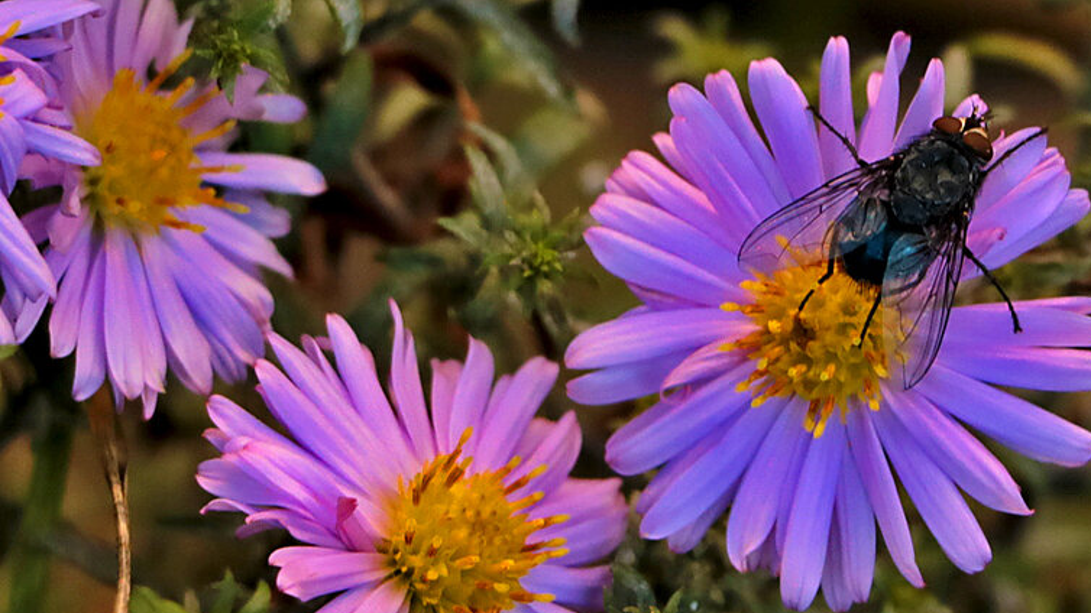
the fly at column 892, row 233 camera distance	0.089 m
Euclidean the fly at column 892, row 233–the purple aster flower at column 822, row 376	0.007 m
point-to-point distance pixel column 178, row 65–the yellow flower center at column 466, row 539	0.024 m
